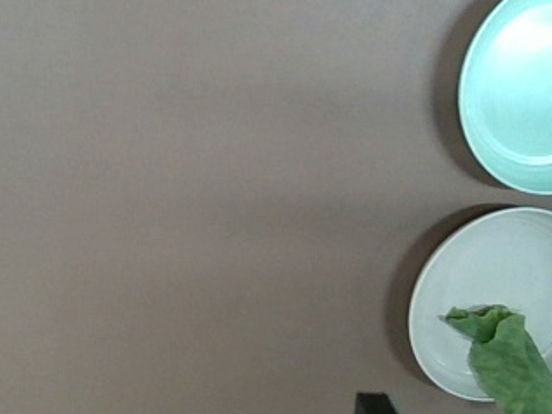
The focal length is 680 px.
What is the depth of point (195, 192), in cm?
58.3
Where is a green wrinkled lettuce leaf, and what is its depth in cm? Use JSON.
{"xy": [504, 359], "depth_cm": 64.2}
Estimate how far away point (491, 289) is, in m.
0.647
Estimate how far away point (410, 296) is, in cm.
64.0
